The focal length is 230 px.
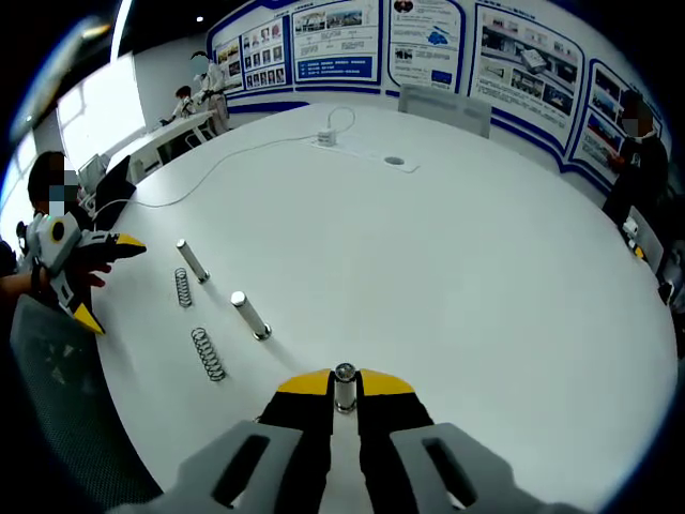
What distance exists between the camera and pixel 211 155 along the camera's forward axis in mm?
503

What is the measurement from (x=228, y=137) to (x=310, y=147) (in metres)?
0.389

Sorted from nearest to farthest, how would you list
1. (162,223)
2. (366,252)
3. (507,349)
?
(507,349)
(366,252)
(162,223)

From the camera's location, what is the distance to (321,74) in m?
1.852

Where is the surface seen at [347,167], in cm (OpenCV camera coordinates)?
(0.1, -18.1, 39.5)

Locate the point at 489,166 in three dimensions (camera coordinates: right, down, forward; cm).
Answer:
(36.9, -25.4, 46.0)

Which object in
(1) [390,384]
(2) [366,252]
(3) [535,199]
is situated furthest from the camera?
(3) [535,199]

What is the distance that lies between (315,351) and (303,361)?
0.043 ft

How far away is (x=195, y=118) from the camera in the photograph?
1.359 meters

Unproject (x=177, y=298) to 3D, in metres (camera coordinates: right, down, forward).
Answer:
(-0.198, 0.039, 0.207)

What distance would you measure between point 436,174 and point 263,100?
3.372 meters

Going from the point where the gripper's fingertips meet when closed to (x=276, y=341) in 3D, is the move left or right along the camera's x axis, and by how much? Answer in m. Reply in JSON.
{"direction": "left", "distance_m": 0.066}

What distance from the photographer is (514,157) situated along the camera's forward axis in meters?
0.564

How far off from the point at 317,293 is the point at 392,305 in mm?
73

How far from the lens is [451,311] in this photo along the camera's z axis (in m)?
0.202

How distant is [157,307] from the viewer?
0.645ft

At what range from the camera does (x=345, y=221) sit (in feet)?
0.947

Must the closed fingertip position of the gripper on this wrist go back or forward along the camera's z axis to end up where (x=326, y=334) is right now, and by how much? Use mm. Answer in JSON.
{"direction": "forward", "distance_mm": 64}

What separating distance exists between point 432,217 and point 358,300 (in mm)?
171

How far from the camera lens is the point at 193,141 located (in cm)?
161.8

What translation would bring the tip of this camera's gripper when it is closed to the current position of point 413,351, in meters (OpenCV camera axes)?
(0.053, 0.013, 0.052)

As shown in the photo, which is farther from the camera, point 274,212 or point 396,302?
point 274,212

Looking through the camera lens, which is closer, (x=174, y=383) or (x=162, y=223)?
(x=174, y=383)

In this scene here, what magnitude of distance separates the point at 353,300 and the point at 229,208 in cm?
25.1

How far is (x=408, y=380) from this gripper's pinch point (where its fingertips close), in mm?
66

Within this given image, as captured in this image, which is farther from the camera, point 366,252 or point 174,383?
point 366,252

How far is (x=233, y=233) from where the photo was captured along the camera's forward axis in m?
0.276
